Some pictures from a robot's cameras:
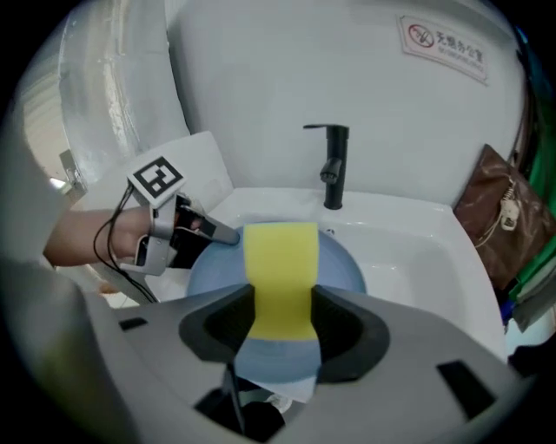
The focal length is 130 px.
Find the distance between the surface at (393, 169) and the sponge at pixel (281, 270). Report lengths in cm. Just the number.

37.0

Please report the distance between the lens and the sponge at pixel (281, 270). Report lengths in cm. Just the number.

10.5

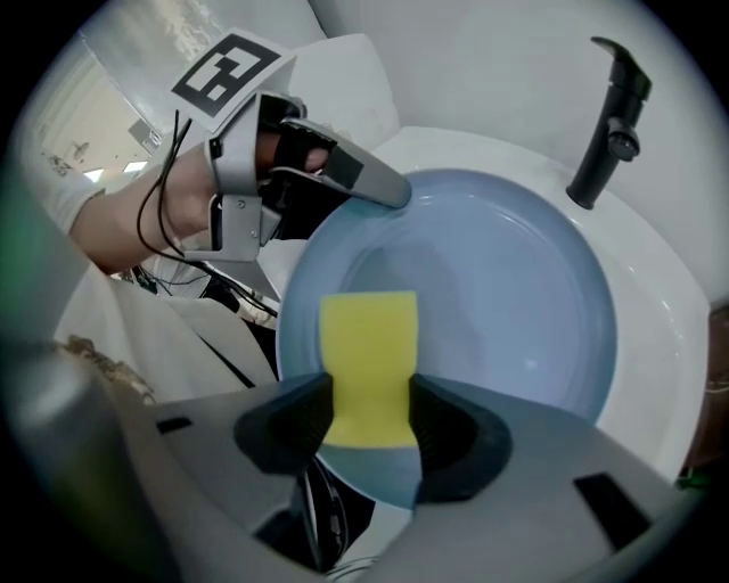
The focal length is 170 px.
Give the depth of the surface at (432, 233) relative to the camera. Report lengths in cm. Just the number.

14.1

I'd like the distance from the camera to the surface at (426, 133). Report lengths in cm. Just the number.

25.6

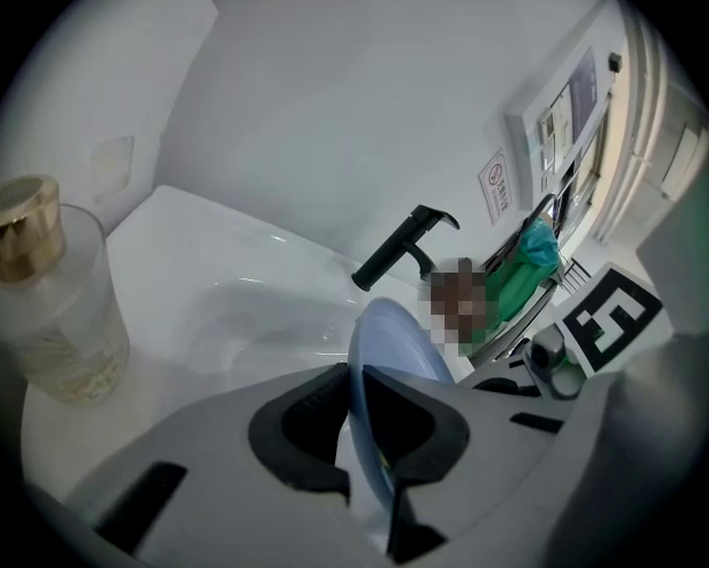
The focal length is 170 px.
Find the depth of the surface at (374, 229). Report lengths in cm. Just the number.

36.4

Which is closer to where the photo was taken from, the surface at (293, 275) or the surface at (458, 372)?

surface at (293, 275)

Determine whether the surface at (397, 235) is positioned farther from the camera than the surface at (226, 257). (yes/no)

Yes.

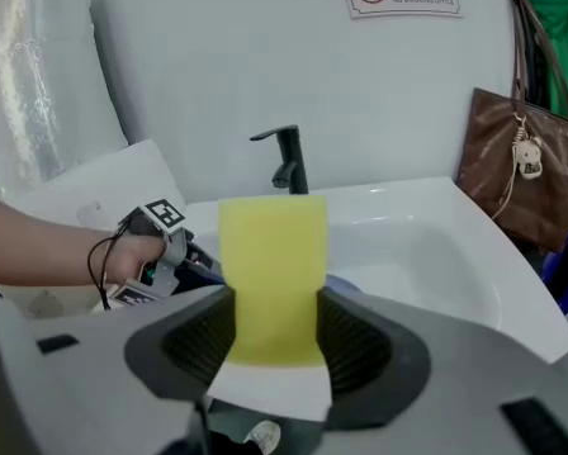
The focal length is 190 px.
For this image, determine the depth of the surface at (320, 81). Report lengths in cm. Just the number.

32.3

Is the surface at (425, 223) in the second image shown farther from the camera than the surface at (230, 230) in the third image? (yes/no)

No.

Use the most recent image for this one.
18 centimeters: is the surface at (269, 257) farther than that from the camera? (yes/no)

No.

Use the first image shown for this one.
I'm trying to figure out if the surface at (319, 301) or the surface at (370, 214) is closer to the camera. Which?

surface at (319, 301)

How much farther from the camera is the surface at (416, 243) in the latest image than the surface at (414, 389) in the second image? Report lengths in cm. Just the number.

24.2

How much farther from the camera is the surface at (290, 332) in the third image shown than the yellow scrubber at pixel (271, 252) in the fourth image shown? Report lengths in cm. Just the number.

13.2

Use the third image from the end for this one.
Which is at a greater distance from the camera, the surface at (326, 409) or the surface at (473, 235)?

surface at (473, 235)

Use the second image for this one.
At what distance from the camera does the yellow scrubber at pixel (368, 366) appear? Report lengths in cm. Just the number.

9.5

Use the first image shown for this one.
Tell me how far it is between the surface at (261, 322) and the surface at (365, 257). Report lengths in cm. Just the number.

27.6

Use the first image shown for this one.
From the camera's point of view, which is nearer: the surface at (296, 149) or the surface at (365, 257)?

surface at (365, 257)

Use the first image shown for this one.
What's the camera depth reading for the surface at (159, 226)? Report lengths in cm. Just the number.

12.2

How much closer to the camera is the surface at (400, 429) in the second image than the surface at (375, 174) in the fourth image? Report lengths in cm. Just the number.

32.8

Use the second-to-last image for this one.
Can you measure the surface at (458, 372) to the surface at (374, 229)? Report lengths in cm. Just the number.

40.7

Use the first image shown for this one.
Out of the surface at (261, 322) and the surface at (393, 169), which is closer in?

surface at (261, 322)

